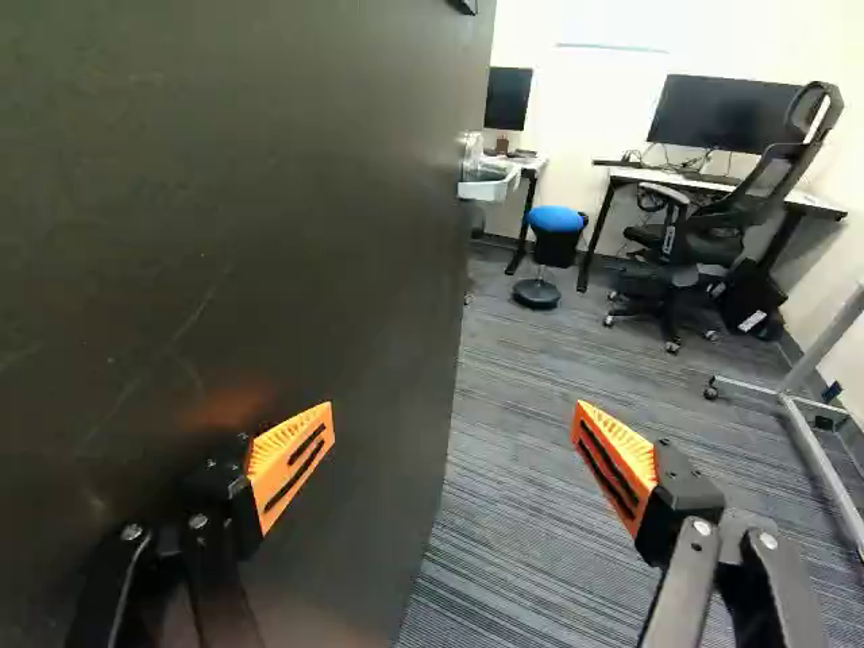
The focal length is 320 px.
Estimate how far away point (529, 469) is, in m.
1.175
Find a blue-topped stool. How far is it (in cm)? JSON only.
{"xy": [556, 226], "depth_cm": 175.0}
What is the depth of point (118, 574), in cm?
8.8
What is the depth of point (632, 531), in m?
0.123
